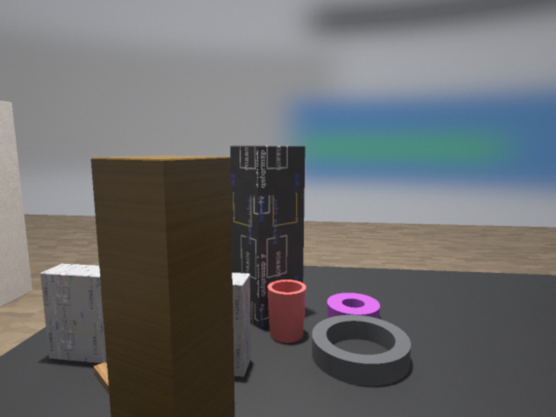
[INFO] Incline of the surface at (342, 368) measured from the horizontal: 90 deg
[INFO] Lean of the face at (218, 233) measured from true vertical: 0 deg
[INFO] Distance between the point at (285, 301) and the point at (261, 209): 114 mm
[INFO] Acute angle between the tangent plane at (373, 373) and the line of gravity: 0 deg
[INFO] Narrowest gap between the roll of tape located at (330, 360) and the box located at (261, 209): 69 mm
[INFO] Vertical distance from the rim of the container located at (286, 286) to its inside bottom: 55 mm
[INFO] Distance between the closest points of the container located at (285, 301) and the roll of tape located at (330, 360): 19 mm
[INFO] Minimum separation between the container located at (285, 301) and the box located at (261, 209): 10 mm
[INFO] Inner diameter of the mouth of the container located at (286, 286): 38 mm
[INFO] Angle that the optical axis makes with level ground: 9 deg
